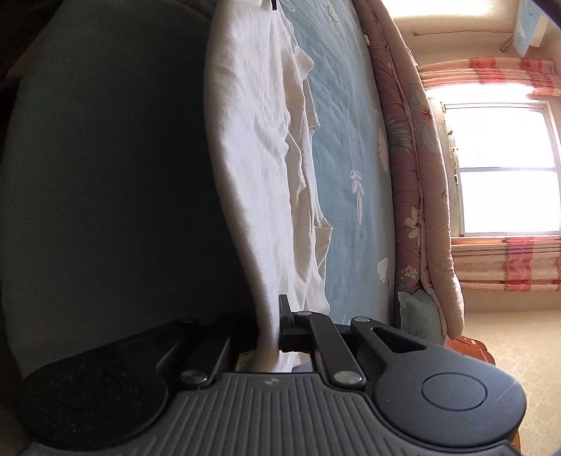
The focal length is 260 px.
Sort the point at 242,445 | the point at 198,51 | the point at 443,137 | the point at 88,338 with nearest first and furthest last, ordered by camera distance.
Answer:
1. the point at 242,445
2. the point at 88,338
3. the point at 198,51
4. the point at 443,137

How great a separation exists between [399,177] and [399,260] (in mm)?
311

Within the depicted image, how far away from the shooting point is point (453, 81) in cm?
169.8

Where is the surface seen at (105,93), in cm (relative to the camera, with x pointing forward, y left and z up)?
(12.0, 10.4, 9.3)

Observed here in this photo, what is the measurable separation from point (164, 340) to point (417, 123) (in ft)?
3.575

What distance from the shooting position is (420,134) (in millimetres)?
833

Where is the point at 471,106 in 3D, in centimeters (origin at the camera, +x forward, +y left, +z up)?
(181.2, -204.5, 137.6)

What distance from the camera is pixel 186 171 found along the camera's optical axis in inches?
6.97

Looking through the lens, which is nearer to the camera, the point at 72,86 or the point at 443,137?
the point at 72,86

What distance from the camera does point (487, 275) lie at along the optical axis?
1.752 metres

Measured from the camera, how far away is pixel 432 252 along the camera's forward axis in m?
0.855

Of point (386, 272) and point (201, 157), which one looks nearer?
point (201, 157)

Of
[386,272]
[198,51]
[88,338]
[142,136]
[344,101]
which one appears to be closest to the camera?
[88,338]

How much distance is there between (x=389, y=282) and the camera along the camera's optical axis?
2.550 ft

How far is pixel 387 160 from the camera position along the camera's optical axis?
0.854 meters

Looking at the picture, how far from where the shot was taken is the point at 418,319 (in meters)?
0.750

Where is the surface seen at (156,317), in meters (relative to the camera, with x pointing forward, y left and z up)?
(0.154, 0.075, -0.050)

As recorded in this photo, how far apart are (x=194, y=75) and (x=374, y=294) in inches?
23.65

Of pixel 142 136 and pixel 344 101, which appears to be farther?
pixel 344 101

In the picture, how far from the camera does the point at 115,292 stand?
5.19 inches

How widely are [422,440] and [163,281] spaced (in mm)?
163

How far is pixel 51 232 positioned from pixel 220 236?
127 mm
